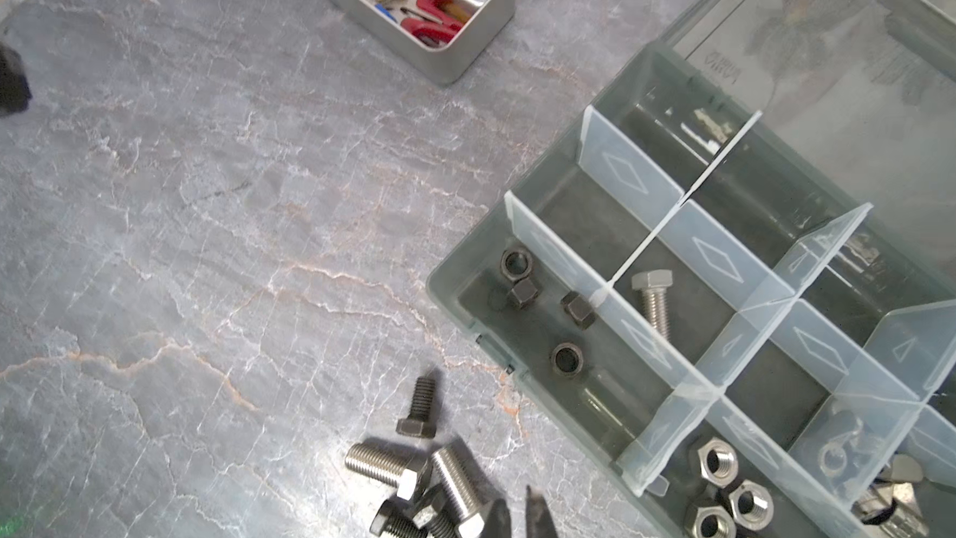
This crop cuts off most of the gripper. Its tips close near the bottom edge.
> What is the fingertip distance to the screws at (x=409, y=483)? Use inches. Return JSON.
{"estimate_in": 5.3}
